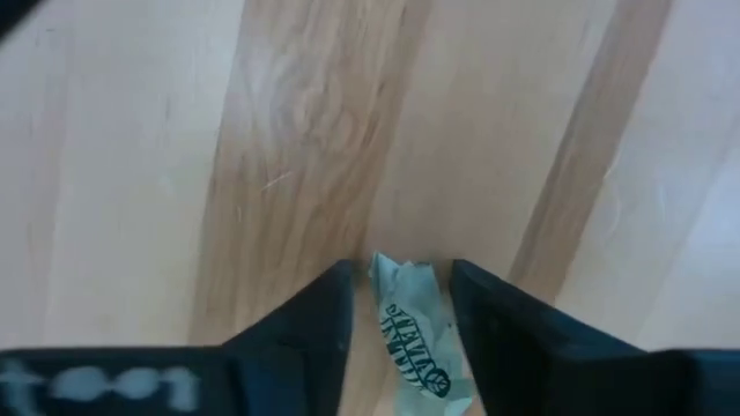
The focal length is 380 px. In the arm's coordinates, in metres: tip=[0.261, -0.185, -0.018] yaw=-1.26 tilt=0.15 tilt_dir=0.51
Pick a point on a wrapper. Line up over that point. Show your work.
Wrapper: pixel (412, 329)
Where the gripper would land: (407, 277)
Offset right in the image ≈ 0.000 m
Offset up in the image ≈ -0.009 m
Image right, in the arm's axes = (cos(yaw), sin(yaw)) = (cos(-1.26), sin(-1.26)) = (0.306, -0.952)
Image up, in the arm's axes = (-sin(yaw), cos(yaw)) = (0.952, 0.306)
Move = offset right × image right + offset up × image up = 0.000 × (0.306, -0.952) + (-0.009) × (0.952, 0.306) = (-0.009, -0.003) m
New position = tip + move = (0.261, -0.185) + (-0.009, -0.003) = (0.252, -0.188) m
Length of the move = √((-0.009)² + (-0.003)²) = 0.009 m
Lined up to begin with (within 0.02 m)? 0.009 < 0.02, so yes
